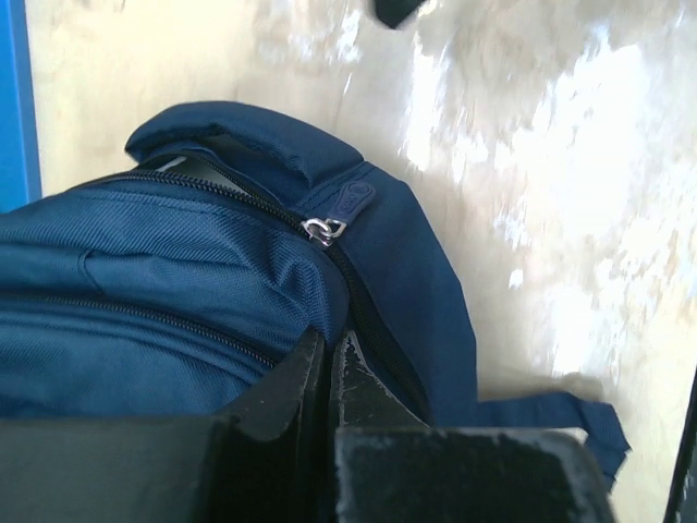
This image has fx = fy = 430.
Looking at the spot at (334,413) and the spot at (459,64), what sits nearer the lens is the spot at (334,413).
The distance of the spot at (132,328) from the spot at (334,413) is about 10 centimeters.
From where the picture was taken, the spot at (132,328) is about 15 centimeters away.
